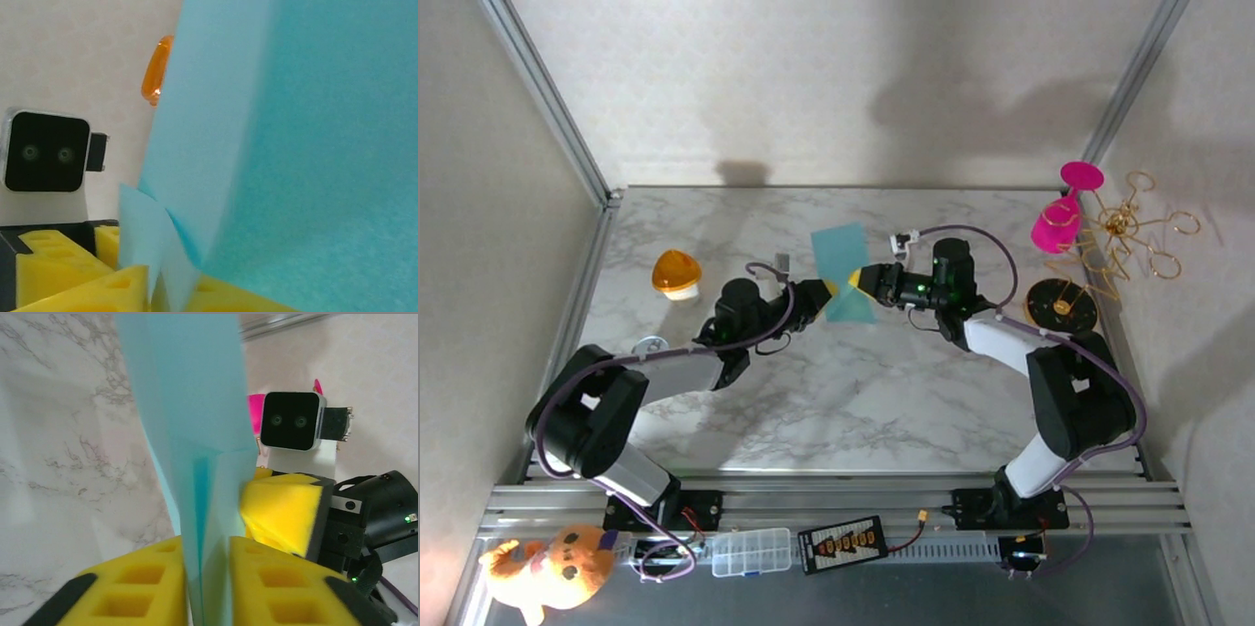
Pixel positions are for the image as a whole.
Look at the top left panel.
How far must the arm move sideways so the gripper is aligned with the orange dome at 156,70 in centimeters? left 0.8 cm
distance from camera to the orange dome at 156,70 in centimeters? 43.4 cm
